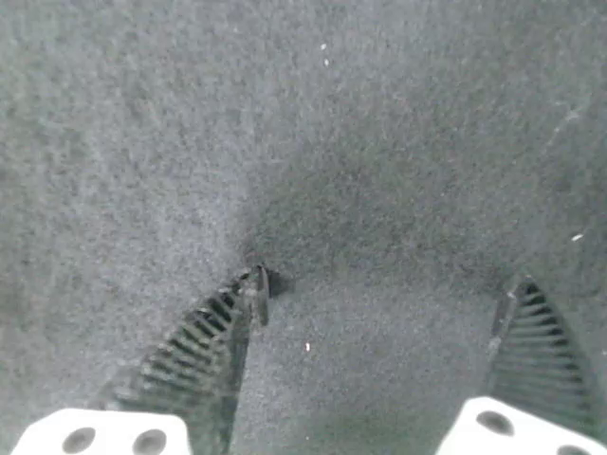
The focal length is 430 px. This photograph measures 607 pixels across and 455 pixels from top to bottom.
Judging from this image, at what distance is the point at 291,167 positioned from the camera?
0.354 ft

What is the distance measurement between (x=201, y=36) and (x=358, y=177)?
0.05 m

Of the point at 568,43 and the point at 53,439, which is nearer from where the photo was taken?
the point at 53,439

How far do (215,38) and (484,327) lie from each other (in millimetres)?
108

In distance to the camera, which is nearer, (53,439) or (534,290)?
(53,439)

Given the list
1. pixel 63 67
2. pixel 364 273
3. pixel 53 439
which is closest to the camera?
pixel 53 439

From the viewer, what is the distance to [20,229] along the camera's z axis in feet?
0.37

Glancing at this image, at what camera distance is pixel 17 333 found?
12.5 centimetres

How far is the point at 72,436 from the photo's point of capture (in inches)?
2.75

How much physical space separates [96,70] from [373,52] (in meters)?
0.06

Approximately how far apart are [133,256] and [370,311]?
0.223ft

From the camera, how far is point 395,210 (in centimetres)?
11.3

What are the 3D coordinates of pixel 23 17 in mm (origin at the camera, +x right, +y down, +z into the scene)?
(-60, -44, 94)

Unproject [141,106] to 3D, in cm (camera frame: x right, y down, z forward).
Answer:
(-3.7, -2.7, 10.1)

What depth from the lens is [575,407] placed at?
7.7 cm

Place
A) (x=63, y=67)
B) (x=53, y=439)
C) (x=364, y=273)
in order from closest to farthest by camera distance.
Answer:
(x=53, y=439), (x=63, y=67), (x=364, y=273)

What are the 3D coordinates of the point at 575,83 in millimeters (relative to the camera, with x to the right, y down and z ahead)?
(65, -32, 102)

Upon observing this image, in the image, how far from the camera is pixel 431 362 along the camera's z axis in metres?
0.13

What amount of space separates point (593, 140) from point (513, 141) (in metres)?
0.02

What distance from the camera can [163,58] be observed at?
0.10m

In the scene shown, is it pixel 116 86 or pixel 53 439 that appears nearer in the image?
pixel 53 439

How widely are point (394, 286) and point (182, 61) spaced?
80 mm

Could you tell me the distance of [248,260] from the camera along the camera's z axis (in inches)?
4.63
